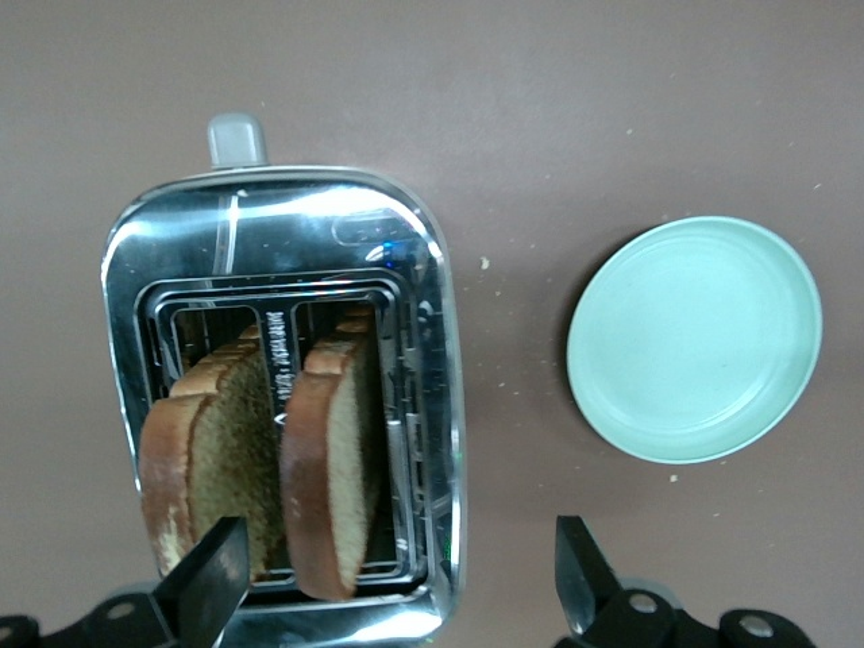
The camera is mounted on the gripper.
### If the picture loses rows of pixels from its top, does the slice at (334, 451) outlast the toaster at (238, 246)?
yes

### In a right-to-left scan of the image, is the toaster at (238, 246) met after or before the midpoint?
after

